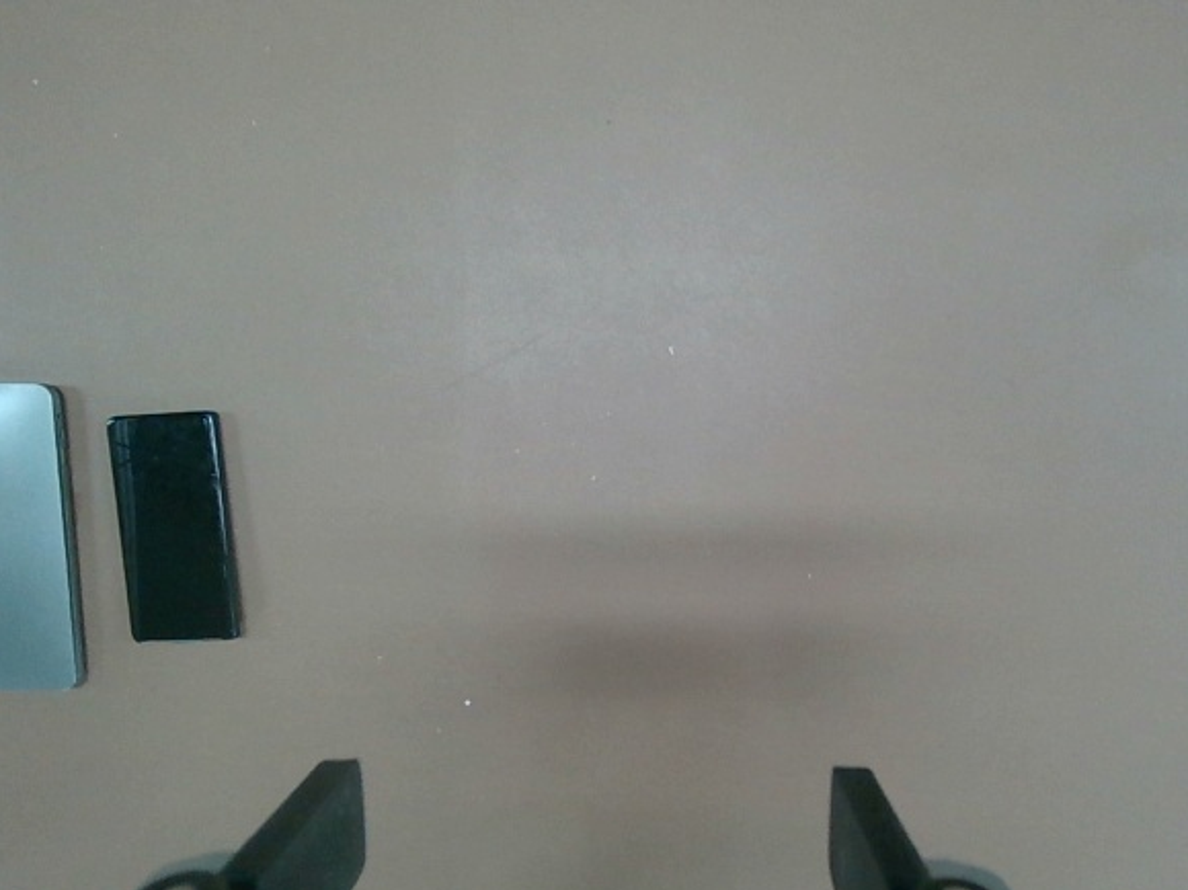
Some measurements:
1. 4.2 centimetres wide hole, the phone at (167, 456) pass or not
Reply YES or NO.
NO
